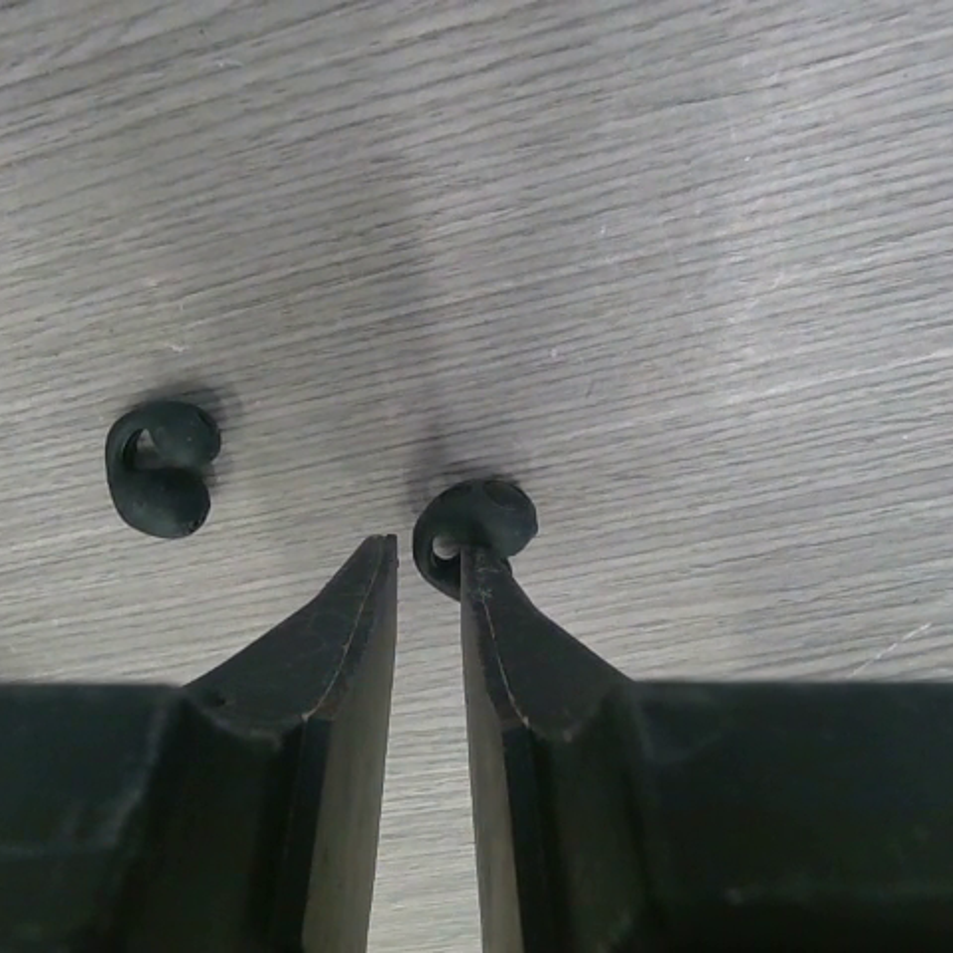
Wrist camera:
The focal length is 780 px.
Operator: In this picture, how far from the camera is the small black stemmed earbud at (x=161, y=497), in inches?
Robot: 5.7 inches
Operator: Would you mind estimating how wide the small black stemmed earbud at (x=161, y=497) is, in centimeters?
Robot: 1.7 centimeters
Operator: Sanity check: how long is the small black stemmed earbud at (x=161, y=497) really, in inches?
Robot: 1.0 inches
